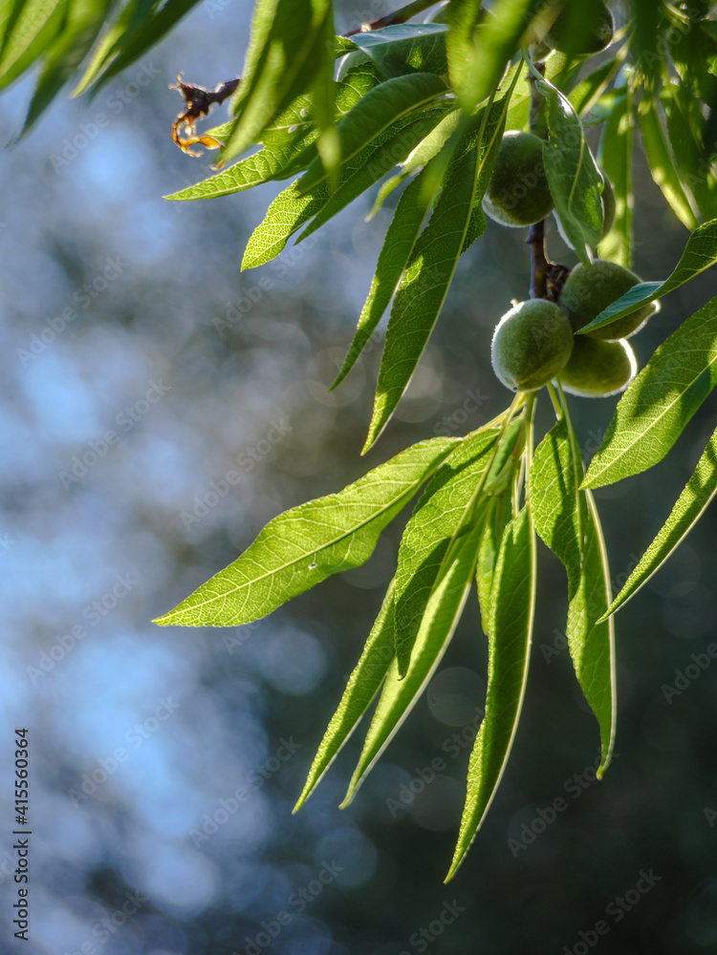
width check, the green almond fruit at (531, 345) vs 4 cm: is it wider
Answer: No.
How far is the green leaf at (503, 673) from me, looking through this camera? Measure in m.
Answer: 0.310 m.
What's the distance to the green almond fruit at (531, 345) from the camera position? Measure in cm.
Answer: 31.1 cm.
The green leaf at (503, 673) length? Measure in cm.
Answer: 9.2 cm.
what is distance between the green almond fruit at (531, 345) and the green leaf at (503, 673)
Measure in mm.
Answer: 81 mm.
